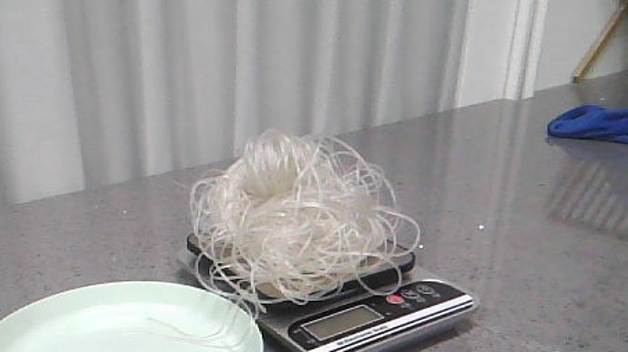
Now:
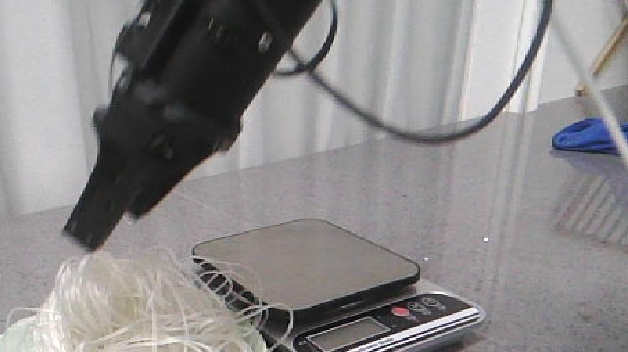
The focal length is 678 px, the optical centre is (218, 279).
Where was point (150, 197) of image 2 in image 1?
moved
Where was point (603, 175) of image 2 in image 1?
[599, 162]
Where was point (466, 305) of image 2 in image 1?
[460, 292]
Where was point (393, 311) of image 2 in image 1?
[387, 298]
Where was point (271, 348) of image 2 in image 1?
[265, 337]
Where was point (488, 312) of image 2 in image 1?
[482, 299]
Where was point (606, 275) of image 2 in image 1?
[600, 262]
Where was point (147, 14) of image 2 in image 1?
moved
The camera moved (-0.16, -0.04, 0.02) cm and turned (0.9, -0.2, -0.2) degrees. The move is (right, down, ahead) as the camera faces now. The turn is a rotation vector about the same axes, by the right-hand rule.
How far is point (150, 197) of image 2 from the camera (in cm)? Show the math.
Match in image 1: it moved, so can't triangulate
Estimated depth ≈ 36.2 cm
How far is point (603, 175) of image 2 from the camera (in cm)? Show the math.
Match in image 1: (599, 162)
Lens distortion: small
Corrected for the turn = (599, 162) rotated by (-0.9, 0.2, 0.2) degrees = (602, 174)
Disparity in x = 602 − 603 = -1 px, too small to triangulate
Estimated depth ≈ 82.6 cm
